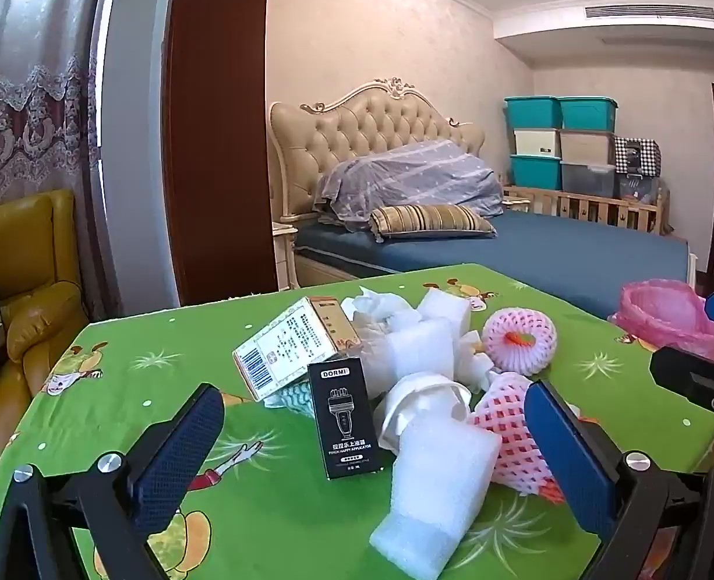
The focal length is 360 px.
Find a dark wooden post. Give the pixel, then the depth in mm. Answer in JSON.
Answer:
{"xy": [222, 104], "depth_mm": 771}

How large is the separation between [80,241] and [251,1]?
4.527 ft

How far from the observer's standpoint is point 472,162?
7.391 ft

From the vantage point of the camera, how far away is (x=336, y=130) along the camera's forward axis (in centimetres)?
217.3

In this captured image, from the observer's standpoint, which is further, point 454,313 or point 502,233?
point 502,233

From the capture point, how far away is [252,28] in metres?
0.742

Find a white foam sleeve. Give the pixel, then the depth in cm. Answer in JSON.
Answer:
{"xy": [437, 489], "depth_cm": 17.8}

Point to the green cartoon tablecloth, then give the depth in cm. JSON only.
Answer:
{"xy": [268, 570], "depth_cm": 17.0}

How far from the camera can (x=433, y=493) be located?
178 millimetres

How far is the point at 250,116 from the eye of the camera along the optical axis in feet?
2.698

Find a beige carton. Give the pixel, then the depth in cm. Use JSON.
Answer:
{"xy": [292, 346], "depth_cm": 28.4}

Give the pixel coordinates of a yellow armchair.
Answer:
[24, 273]

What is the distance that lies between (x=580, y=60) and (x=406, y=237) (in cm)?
378.0

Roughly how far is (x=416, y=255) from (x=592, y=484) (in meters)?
1.372

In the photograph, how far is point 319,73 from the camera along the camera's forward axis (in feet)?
6.900

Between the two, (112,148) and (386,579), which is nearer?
(386,579)

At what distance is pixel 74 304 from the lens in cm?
105.4

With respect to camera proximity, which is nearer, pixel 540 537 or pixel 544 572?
pixel 544 572

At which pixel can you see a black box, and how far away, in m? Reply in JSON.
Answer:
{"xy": [341, 419], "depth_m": 0.238}

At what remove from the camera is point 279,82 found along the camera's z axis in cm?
197.0

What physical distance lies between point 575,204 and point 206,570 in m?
3.698

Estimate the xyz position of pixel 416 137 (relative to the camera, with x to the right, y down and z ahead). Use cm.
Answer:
(44.4, -116.8, 255.9)

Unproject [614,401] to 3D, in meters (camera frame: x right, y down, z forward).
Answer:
(0.261, 0.116, 0.285)
